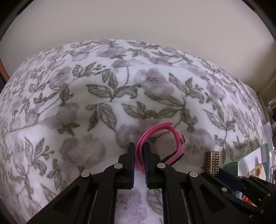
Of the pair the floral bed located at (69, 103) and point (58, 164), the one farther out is the floral bed located at (69, 103).
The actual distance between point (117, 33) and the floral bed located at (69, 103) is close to 26.6cm.
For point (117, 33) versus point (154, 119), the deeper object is point (117, 33).
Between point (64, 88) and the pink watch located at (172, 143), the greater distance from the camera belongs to point (64, 88).
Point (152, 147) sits 12.7cm from the camera.
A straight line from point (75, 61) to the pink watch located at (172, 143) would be 27.3cm long.
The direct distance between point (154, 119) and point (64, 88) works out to 17.3cm.
